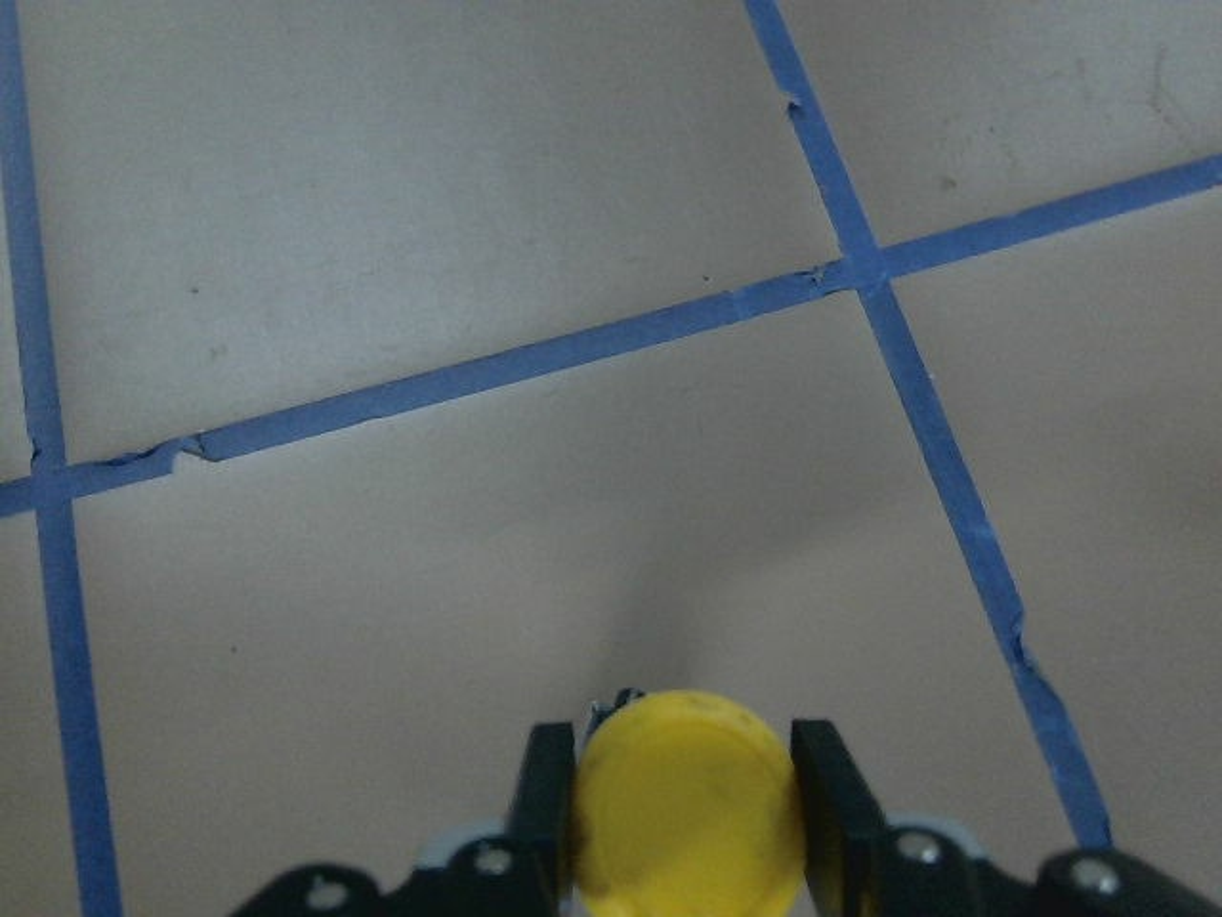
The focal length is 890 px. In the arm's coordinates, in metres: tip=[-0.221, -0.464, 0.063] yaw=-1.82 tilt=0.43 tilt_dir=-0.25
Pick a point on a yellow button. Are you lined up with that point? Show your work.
Yellow button: at (684, 793)
Spot straight below the gripper: (681, 781)
Offset right in the picture: about 0.000 m
Offset up in the picture: about -0.002 m
Picture right, in the arm's axes = (cos(yaw), sin(yaw)) = (cos(-1.82), sin(-1.82)) = (-0.247, -0.969)
Picture up, in the arm's axes = (-sin(yaw), cos(yaw)) = (0.969, -0.247)
Move = offset right * picture right + offset up * picture up = 0.000 * (-0.247, -0.969) + (-0.002) * (0.969, -0.247) = (-0.002, 0.000) m
Target = tip + move = (-0.221, -0.464) + (-0.002, 0.000) = (-0.223, -0.464) m
Length of the move = sqrt((-0.002)^2 + 0.000^2) = 0.002 m
Lined up (within 0.02 m)? 0.002 < 0.02, so yes
